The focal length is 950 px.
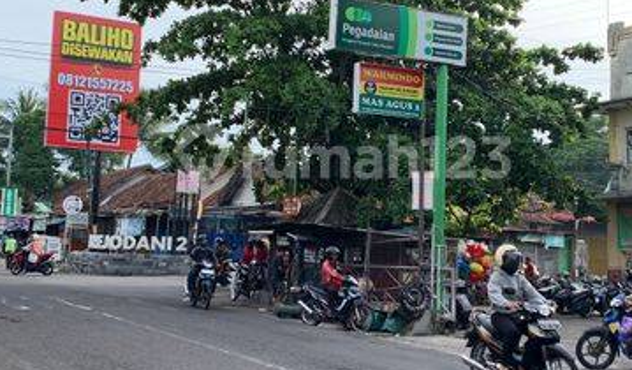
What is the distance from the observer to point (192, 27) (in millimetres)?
24413

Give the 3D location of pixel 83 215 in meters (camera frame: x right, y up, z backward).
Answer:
(-12.71, -1.67, -52.56)

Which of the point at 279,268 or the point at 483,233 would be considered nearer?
the point at 279,268

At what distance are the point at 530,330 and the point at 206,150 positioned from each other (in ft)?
60.6

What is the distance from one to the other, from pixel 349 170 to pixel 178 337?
33.3 feet

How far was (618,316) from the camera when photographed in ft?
46.9

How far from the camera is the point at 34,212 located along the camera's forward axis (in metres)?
62.6

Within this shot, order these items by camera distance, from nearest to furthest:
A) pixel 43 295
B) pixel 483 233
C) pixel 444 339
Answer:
1. pixel 444 339
2. pixel 43 295
3. pixel 483 233

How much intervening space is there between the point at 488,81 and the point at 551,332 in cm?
1668

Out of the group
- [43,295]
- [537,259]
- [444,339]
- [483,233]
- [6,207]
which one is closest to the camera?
[444,339]

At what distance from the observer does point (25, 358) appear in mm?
12292

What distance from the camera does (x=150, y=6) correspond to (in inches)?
1026

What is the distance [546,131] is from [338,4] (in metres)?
8.78

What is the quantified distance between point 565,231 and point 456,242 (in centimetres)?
1956

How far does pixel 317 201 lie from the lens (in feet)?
80.5

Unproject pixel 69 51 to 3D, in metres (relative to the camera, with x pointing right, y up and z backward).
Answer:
(-10.44, 5.64, -40.51)

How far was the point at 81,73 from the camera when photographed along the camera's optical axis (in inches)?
1602

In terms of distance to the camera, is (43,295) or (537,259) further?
(537,259)

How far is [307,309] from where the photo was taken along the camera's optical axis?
20.2m

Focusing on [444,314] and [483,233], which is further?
[483,233]

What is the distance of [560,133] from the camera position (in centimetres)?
2566

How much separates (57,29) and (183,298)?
757 inches

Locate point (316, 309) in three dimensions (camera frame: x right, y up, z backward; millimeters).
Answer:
(5, -2620, -20220)
